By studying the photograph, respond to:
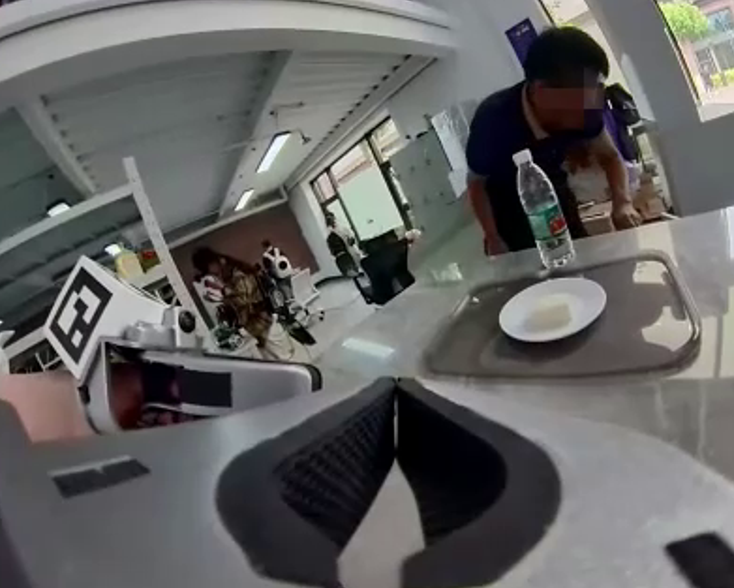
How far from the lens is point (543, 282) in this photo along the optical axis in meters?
0.420

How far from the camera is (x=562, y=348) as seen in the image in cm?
30.2

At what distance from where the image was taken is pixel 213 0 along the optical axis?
3.571 ft

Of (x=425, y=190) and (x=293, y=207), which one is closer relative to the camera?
(x=425, y=190)

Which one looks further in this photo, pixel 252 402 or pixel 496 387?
pixel 496 387

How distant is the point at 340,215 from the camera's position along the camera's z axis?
208.09 inches

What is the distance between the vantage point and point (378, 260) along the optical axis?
2659 millimetres

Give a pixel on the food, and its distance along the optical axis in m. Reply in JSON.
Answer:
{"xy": [543, 314], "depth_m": 0.374}

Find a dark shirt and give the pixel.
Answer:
[534, 141]

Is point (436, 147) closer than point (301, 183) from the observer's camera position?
Yes

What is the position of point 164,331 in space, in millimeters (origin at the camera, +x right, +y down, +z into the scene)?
(-149, 32, 192)

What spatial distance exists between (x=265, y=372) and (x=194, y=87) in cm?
296.9

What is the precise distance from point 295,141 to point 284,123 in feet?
2.649

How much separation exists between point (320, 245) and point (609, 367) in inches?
224.49

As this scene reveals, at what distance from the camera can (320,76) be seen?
263.7 cm

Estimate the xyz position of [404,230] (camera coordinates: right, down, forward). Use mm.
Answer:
(658, -1118, 4854)

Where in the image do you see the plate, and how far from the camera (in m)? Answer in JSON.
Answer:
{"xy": [582, 305], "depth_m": 0.339}

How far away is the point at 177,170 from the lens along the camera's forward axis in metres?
3.287

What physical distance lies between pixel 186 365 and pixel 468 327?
1.347ft

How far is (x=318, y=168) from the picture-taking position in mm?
4980
